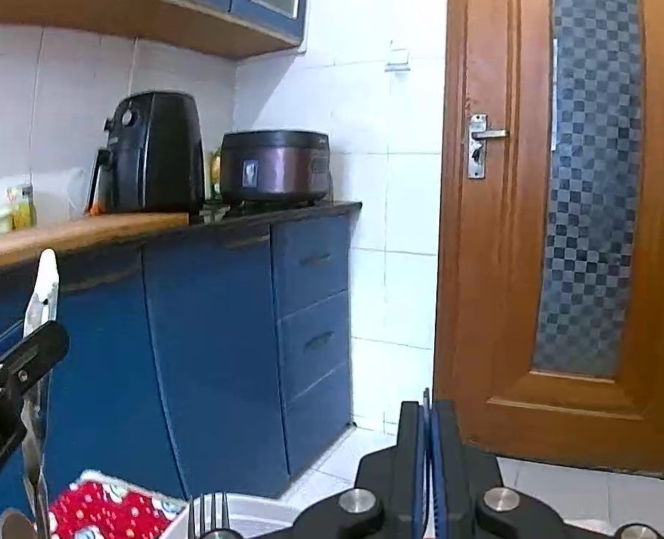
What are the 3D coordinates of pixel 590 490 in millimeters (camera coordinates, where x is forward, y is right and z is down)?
(1042, 746, 662)

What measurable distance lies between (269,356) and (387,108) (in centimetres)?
78.5

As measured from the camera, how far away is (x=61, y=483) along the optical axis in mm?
574

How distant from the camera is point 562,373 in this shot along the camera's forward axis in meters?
1.14

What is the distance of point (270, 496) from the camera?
1106mm

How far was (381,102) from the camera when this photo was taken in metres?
1.28

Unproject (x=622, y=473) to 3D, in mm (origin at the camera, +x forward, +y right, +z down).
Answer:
(1073, 890, 646)

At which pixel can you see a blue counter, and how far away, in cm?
[218, 319], 92.0 cm

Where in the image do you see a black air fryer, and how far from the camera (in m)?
(154, 152), 0.911 m

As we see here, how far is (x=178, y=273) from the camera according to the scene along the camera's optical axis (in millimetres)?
811

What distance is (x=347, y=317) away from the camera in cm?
143.0

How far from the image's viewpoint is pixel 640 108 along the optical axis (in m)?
0.91

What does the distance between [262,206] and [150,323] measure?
1.654 feet

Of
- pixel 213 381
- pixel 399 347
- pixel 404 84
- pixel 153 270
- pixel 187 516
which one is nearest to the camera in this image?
pixel 187 516

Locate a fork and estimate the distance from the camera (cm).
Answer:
(209, 516), 29.8 cm

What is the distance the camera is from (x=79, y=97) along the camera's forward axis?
1016mm

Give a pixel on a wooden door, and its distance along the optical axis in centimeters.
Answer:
(589,145), 100.2 centimeters

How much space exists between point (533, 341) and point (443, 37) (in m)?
0.93

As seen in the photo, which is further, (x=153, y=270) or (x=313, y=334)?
(x=313, y=334)

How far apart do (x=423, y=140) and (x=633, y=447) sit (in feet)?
3.73

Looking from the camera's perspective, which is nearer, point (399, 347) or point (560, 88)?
point (560, 88)
